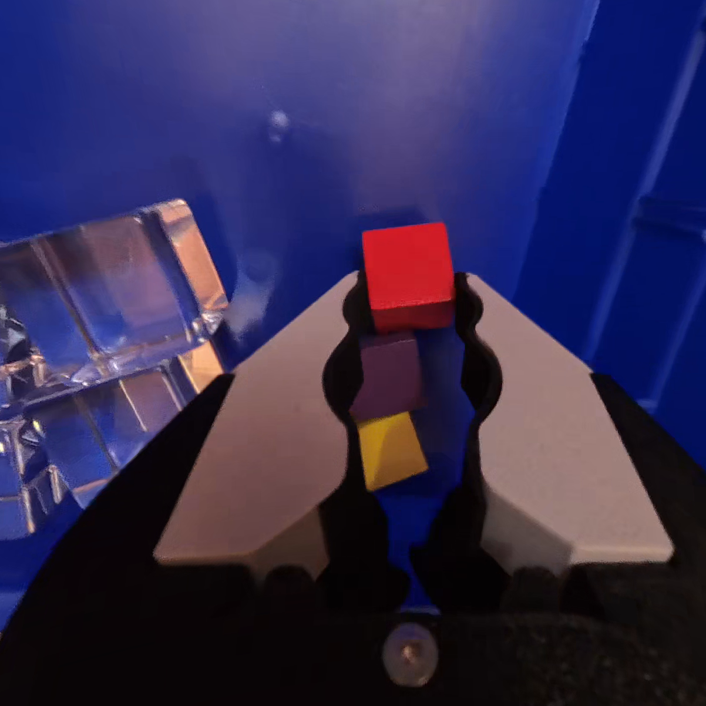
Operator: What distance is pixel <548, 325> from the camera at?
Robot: 5.7 in
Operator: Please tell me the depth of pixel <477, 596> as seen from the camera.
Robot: 5.2 in
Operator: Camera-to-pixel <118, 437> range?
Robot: 5.7 in
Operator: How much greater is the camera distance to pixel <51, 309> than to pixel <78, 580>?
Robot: 2.4 in
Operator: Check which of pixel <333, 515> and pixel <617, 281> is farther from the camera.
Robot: pixel <617, 281>
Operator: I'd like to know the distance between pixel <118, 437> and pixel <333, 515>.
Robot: 3.7 in
